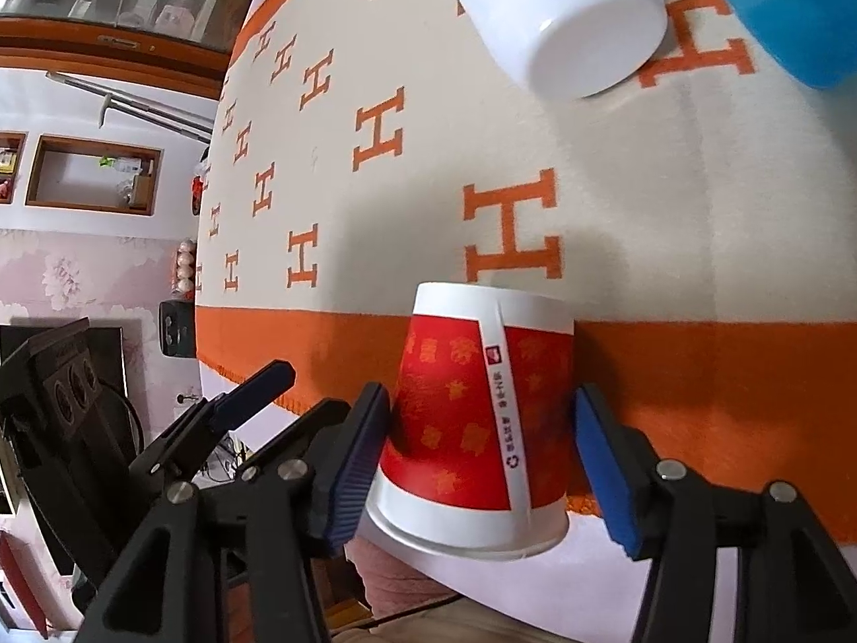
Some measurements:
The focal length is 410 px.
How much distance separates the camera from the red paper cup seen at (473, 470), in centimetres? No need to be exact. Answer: ~10 centimetres
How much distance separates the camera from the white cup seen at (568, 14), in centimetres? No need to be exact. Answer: ~10 centimetres
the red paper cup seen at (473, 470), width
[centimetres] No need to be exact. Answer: ~5 centimetres
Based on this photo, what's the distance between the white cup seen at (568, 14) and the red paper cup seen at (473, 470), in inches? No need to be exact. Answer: ~5 inches
